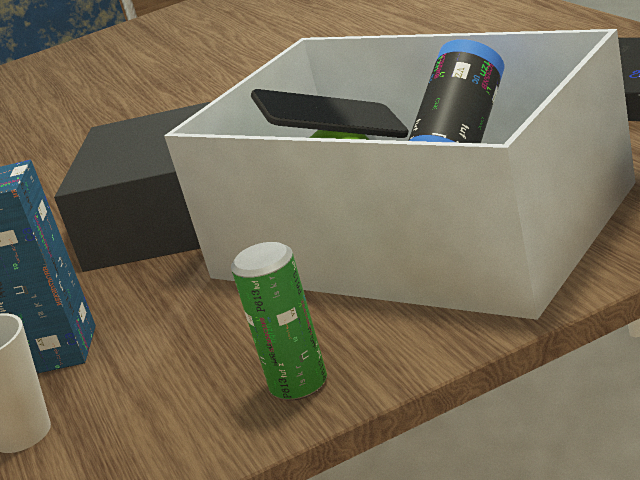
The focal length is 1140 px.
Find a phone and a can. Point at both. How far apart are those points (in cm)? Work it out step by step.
Phone: at (328, 113), depth ≈ 116.8 cm
Can: at (279, 320), depth ≈ 94.6 cm
Gap across the image ≈ 20.2 cm
Depth gap = 116.8 - 94.6 = 22.2 cm
Total distance = sqrt(gap across the image^2 + depth gap^2) = sqrt(20.2^2 + 22.2^2) = 30.0 cm
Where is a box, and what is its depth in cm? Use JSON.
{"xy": [40, 274], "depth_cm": 108.1}
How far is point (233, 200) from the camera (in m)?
1.142
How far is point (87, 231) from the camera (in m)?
1.287
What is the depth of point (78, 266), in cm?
132.9
